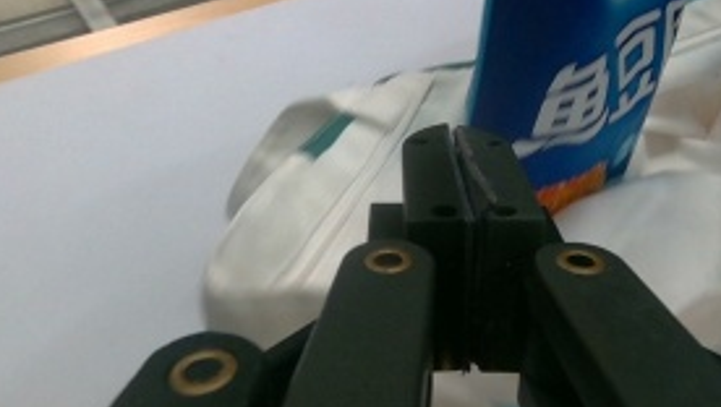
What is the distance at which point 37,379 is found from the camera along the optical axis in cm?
27.4

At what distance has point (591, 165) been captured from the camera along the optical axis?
0.22m

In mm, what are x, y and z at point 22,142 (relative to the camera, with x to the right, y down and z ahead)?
(-212, -39, 376)

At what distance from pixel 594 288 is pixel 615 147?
17.1cm

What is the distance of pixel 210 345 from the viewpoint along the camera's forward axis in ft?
0.22

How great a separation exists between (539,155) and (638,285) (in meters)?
0.14

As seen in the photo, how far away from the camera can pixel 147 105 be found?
40.4 cm

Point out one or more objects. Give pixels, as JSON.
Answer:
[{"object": "bag", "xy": [356, 215]}]

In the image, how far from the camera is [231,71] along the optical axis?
433 mm

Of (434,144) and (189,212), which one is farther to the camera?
(189,212)

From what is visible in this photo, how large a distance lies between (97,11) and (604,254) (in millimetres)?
1793

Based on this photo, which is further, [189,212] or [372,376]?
[189,212]

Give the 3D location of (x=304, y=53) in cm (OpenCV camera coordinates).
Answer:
(-4.3, -11.9, 45.2)

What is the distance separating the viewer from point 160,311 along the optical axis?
0.981 feet

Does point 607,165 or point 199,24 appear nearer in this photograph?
point 607,165

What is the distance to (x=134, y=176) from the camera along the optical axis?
0.36 meters

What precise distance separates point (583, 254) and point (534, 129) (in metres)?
0.12

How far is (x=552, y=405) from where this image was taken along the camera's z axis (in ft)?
0.24
